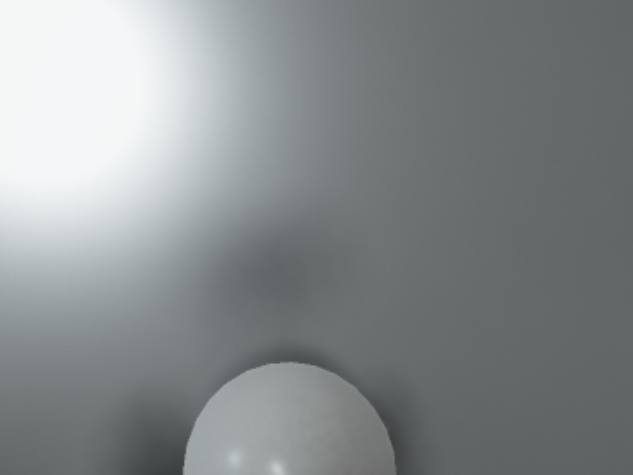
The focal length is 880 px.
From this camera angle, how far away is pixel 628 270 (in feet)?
0.646

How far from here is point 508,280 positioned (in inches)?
7.67

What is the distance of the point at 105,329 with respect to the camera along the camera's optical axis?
188 mm

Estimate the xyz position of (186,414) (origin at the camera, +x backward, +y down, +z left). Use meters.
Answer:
(-0.189, 0.038, 0.028)

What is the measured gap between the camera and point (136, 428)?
18.8 centimetres

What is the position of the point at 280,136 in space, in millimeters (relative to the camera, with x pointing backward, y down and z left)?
(-192, -22, 8)

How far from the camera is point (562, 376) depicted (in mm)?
195

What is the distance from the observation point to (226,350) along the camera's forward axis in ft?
0.623

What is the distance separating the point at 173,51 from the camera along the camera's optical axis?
19.1cm

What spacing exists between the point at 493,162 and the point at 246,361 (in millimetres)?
69

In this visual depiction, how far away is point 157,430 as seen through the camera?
0.189m
